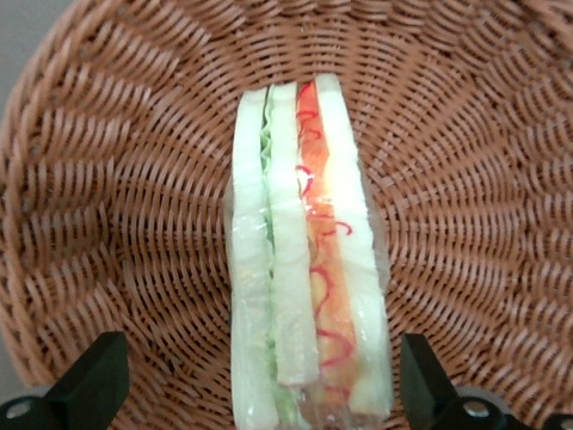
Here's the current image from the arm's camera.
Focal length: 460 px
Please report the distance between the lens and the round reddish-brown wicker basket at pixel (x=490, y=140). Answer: Somewhere near 9.3 inches.
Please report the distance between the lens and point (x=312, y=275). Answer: Somewhere near 6.3 inches.
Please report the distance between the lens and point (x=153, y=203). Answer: Somewhere near 9.5 inches.
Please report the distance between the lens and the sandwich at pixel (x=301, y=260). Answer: Somewhere near 6.4 inches.
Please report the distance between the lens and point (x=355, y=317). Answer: Somewhere near 6.1 inches.
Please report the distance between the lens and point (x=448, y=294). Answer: Somewhere near 9.6 inches.
